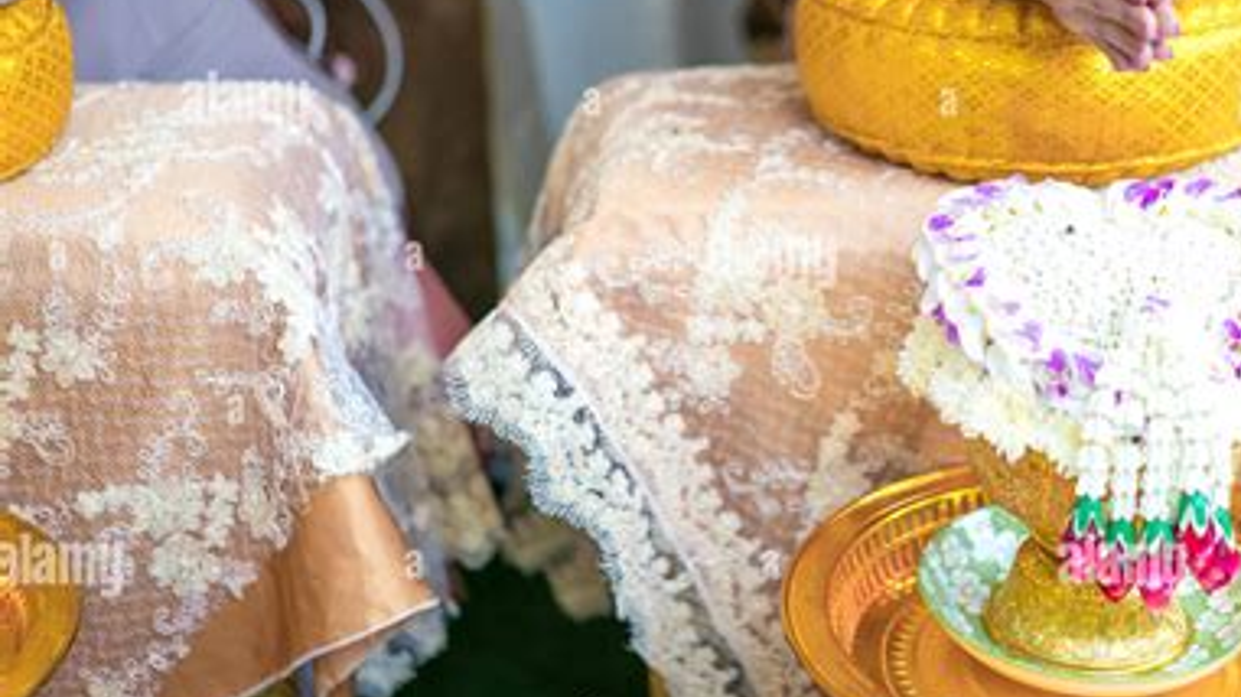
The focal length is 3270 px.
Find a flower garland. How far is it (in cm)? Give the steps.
Position in the image: (1118, 353)
Edges: (995, 184), (1239, 565)
Size in pixels = √((1239 − 995)² + (565 − 184)²) = 452 px
Physical size ≈ 24.1 cm
Distance = focal length × physical size ÷ size in pixels = 3270 × 24.1 ÷ 452 = 174.4 cm
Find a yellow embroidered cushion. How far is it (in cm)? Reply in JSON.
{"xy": [1037, 79], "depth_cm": 198.6}
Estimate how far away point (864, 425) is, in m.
2.02
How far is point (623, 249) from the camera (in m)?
2.00
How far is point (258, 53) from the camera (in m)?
2.46
